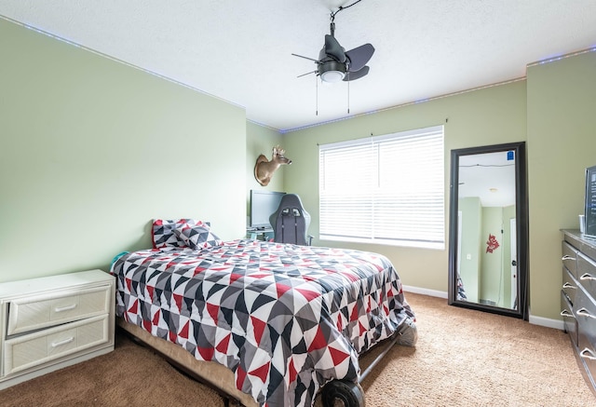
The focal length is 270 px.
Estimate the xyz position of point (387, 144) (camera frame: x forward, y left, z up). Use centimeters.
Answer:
(407, -134, 87)

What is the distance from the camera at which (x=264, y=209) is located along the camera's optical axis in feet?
15.0

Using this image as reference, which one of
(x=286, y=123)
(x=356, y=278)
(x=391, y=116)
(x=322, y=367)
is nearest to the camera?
(x=322, y=367)

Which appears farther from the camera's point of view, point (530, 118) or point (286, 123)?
point (286, 123)

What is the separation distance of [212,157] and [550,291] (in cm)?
406

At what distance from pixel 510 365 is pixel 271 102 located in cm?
377

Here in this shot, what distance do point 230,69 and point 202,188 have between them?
57.7 inches

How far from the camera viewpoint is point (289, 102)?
3.89 meters

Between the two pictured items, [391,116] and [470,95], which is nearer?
[470,95]

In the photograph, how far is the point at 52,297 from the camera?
1950mm

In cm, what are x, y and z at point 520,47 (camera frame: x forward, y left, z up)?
(254, -206, 144)

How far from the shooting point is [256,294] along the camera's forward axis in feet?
4.90

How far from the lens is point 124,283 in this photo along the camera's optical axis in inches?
90.8

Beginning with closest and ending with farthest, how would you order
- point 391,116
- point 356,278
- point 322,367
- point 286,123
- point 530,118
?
point 322,367
point 356,278
point 530,118
point 391,116
point 286,123

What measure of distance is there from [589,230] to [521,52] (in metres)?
1.74

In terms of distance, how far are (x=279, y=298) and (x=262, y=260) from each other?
0.88 metres

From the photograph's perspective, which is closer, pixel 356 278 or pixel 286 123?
pixel 356 278

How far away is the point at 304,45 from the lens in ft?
8.32

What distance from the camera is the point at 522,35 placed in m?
2.37

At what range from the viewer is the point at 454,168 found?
347cm

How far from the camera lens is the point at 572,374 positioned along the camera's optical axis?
75.2 inches

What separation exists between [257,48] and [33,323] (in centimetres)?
278

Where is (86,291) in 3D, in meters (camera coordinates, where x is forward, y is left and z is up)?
(2.11, 1.63, -0.67)
